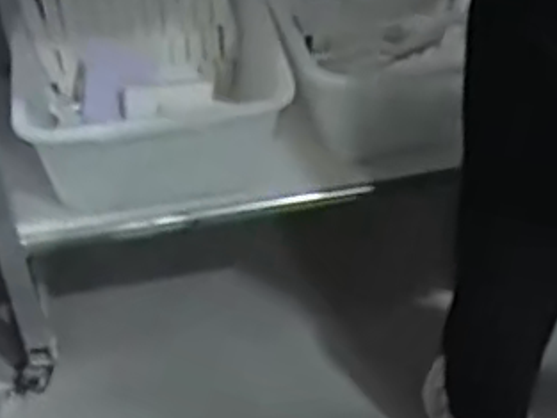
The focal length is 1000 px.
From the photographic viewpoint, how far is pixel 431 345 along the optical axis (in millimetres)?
1629

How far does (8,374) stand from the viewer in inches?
66.27

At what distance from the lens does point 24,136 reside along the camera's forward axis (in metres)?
1.403

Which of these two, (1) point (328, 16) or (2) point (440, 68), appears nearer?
(2) point (440, 68)

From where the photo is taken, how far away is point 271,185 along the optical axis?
4.991 feet

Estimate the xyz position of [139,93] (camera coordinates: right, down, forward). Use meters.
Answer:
(-0.219, -0.180, 1.579)

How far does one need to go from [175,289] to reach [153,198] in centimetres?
19.9

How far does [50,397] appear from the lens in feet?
5.259

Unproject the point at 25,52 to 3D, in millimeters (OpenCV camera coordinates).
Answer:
(-401, -248, 1589)

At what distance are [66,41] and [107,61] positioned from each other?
0.071 m

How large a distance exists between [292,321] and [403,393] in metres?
0.214

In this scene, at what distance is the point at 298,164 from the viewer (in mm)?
1516

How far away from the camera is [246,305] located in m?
1.665

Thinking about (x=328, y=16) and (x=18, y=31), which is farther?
(x=328, y=16)

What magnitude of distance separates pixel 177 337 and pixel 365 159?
1.378ft

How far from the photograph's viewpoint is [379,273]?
1.646 m

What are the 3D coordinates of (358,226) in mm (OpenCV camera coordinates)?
(127, 30, 1642)

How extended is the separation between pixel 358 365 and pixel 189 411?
28.9cm

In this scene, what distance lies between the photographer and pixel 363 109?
1.570 meters

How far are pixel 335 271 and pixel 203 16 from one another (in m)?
0.462
